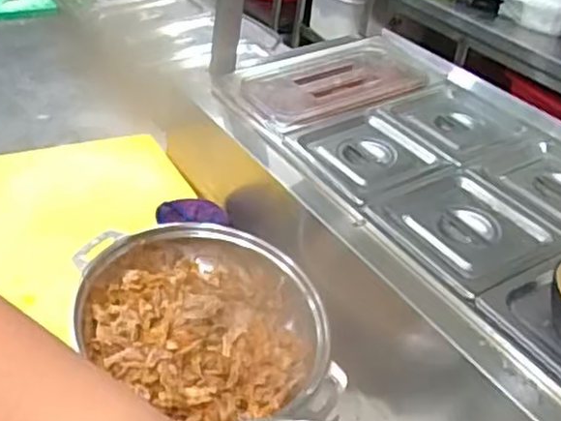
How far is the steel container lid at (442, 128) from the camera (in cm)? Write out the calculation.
Edges: (380, 111), (521, 139)
True size ≈ 20.7 cm
Apparent size = √((521 − 380)² + (139 − 111)²) = 144 px
Focal length ≈ 690 px
Distance = focal length × true size / apparent size = 690 × 20.7 / 144 = 99.2 cm
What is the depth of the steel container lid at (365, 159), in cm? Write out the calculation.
Edges: (296, 144), (451, 165)
True size ≈ 20.8 cm
Apparent size = √((451 − 296)² + (165 − 144)²) = 156 px
Distance = focal length × true size / apparent size = 690 × 20.8 / 156 = 92.0 cm
